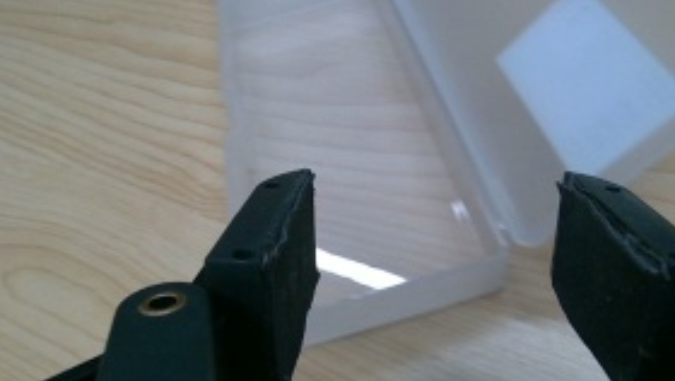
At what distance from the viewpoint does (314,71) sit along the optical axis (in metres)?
0.221

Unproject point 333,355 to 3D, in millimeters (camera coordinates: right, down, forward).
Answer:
(-1, 45, 142)

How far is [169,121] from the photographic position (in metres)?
0.219

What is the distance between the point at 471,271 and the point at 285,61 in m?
0.129

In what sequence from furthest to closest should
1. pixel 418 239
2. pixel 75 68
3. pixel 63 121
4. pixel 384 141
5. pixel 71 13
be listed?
pixel 71 13 > pixel 75 68 > pixel 63 121 > pixel 384 141 > pixel 418 239

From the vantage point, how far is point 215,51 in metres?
0.246

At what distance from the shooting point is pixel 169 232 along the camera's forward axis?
0.597 feet

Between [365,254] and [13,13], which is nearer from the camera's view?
[365,254]

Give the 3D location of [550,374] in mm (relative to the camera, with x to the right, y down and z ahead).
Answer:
(53, 46, 126)

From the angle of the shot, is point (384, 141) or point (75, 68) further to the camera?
point (75, 68)

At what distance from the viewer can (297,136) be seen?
0.651 ft

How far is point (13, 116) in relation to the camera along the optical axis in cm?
24.3

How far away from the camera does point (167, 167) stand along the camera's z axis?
20.2 centimetres

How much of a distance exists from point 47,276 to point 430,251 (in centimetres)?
12.6

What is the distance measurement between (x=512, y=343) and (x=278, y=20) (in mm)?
184

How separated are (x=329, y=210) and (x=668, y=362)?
11.8cm

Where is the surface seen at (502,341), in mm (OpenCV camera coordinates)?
(44, 40, 134)

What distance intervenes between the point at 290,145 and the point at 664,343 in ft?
0.486

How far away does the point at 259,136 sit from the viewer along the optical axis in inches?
7.98

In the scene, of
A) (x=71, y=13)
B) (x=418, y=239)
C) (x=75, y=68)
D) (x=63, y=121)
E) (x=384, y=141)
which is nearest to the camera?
(x=418, y=239)

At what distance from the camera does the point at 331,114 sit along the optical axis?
202mm

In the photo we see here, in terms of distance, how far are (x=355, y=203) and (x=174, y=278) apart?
2.41 inches

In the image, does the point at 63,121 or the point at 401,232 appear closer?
the point at 401,232
